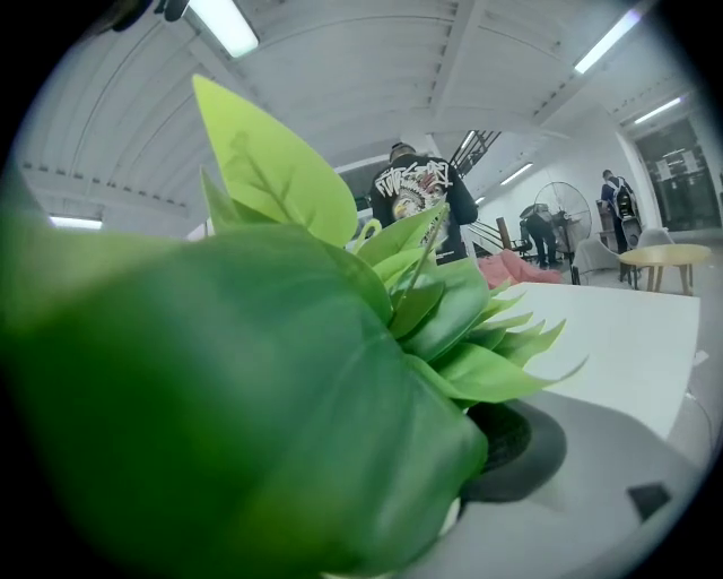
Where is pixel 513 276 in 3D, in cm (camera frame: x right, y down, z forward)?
(158.8, -14.0, 148.6)

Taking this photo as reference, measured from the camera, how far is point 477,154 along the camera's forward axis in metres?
3.520

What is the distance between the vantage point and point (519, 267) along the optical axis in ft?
4.724

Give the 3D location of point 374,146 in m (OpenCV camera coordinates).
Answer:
(0.133, -1.962, 1.941)

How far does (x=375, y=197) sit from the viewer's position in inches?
32.17

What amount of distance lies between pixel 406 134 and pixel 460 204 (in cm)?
193.1

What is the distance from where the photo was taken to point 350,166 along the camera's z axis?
4.093 feet

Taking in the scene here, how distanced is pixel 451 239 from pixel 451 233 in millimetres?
27

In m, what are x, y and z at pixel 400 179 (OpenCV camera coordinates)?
(0.172, -0.531, 0.732)

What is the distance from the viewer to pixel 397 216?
78.7cm

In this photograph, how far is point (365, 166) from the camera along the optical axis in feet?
4.157

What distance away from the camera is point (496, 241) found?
398.3 centimetres

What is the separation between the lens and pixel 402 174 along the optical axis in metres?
0.725

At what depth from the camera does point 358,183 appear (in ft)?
4.967
